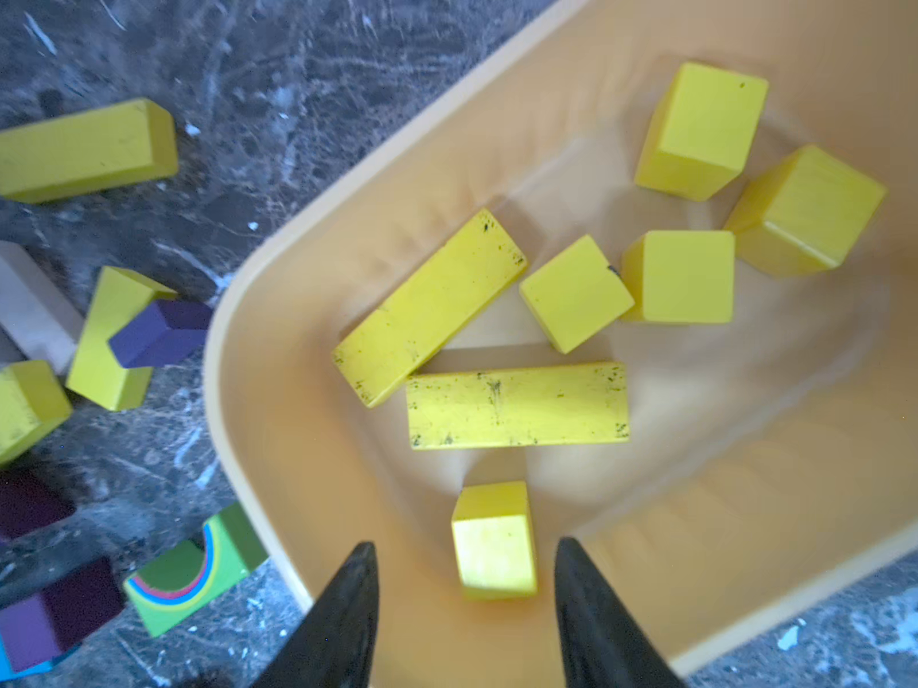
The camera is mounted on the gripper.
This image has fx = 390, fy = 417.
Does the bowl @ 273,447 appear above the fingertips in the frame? Yes.
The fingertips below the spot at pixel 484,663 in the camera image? No.
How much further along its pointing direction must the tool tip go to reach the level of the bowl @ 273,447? That'd be 43mm.
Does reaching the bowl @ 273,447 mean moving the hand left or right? It's left for the bowl @ 273,447.
